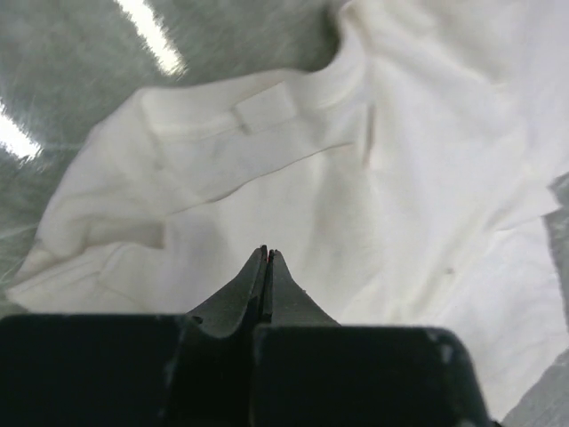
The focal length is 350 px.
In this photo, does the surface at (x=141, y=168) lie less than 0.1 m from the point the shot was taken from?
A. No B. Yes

A

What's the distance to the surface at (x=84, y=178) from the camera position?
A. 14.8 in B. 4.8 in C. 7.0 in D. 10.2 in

C

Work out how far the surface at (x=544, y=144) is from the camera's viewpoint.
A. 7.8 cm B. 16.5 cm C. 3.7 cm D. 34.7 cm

D

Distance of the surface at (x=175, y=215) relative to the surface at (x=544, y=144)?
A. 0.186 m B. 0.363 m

B

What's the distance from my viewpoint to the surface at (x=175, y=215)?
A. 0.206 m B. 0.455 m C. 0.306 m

A

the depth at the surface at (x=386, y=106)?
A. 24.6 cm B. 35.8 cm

A

